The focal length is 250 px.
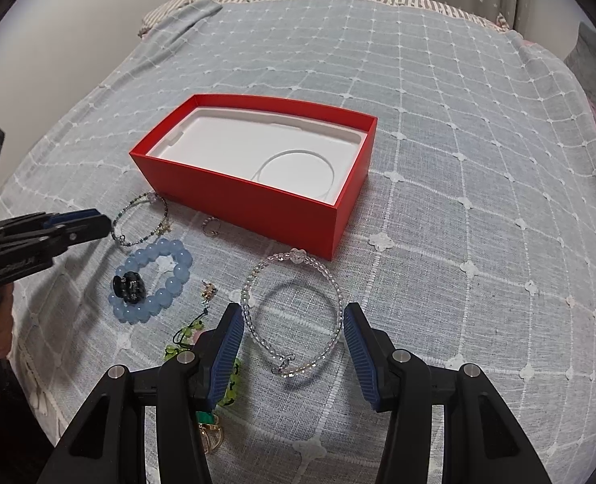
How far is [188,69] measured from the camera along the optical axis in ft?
1.39

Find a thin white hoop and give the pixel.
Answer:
(331, 167)

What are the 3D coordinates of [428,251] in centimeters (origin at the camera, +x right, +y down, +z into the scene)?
(9.4, 0.6, 16.0)

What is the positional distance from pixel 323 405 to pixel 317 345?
3.6 cm

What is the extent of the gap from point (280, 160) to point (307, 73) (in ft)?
0.88

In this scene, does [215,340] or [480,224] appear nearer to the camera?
[215,340]

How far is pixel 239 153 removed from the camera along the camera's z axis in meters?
0.18

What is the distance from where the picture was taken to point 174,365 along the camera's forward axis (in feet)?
0.22

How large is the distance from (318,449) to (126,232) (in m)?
0.23

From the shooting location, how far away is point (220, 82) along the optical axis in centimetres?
34.2

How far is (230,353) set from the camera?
0.09 meters

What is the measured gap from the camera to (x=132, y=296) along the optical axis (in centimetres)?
14.7

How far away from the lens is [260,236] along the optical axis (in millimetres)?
178

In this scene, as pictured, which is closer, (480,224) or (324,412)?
(324,412)

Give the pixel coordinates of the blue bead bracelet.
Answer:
(178, 272)

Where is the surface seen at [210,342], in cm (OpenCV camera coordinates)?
(-3.2, 3.7, 8.2)

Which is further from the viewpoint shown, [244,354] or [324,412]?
[244,354]

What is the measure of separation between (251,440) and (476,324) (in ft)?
0.51

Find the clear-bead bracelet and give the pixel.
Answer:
[339, 296]

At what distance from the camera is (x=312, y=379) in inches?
4.83
